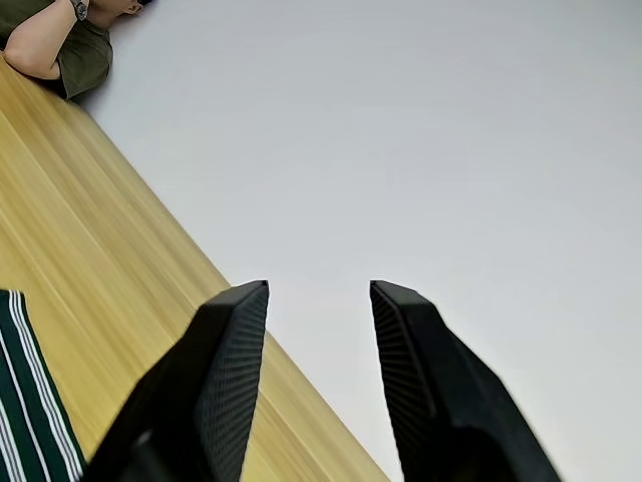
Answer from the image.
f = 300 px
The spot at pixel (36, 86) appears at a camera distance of 68.4 centimetres.
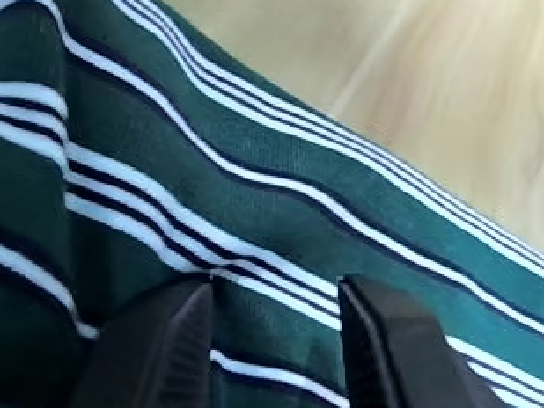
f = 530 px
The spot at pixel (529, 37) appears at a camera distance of 26.5 centimetres.
